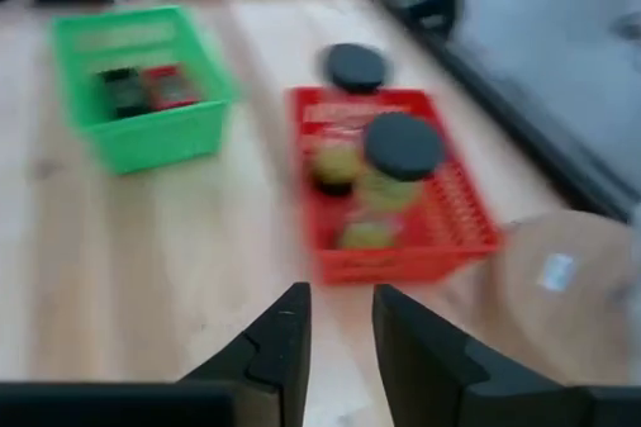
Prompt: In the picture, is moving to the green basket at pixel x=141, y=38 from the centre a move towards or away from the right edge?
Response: Away from.

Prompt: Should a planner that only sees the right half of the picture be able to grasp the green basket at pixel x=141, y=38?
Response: No.

